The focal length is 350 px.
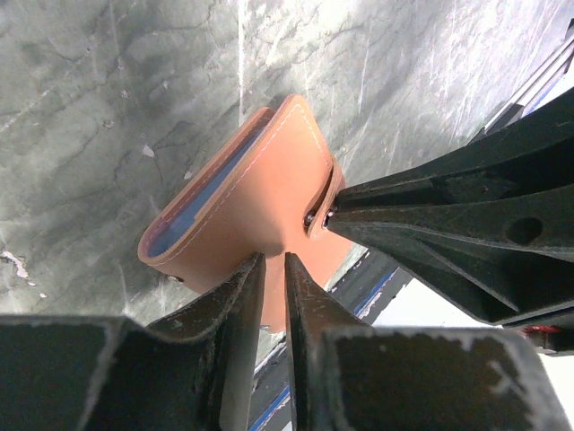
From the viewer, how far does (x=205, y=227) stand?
0.116 m

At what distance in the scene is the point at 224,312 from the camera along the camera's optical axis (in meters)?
0.085

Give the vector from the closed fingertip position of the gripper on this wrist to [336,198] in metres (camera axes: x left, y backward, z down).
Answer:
(-0.022, -0.009, -0.027)

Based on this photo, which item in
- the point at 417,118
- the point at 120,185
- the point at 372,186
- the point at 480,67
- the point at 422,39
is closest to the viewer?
the point at 120,185

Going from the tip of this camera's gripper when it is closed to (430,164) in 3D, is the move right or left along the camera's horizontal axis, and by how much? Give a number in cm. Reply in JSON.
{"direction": "right", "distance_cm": 5.3}

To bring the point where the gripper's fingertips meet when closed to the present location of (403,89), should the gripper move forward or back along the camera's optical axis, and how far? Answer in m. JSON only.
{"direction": "forward", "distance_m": 0.055}

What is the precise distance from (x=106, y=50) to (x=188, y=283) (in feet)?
0.253

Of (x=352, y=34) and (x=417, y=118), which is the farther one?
(x=417, y=118)

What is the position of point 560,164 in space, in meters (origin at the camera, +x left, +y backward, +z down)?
(-0.081, -0.102, -0.016)

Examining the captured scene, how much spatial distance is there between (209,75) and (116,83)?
0.030 m

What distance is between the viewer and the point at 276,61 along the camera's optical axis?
0.428 feet

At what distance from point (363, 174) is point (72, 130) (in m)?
0.160

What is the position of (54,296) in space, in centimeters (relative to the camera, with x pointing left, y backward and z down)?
(7.2, -10.8, 2.5)

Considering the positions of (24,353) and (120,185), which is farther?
(120,185)

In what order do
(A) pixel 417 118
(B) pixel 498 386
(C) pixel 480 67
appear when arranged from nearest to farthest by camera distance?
1. (B) pixel 498 386
2. (A) pixel 417 118
3. (C) pixel 480 67

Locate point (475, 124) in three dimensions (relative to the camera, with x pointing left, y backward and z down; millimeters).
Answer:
(-176, -323, -87)

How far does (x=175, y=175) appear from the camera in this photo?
0.121 m

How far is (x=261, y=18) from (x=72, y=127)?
7.0 centimetres

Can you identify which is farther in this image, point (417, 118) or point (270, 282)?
point (417, 118)

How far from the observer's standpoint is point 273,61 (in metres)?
0.130

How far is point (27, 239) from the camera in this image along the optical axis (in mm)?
96

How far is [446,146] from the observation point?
11.57 inches

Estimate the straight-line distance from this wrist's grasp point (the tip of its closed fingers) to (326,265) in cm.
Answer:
4.7

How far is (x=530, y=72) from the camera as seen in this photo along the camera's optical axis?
0.380 meters

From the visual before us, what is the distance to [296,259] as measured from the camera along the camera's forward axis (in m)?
0.132

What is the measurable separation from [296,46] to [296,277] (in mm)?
87

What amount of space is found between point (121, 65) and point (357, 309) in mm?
259
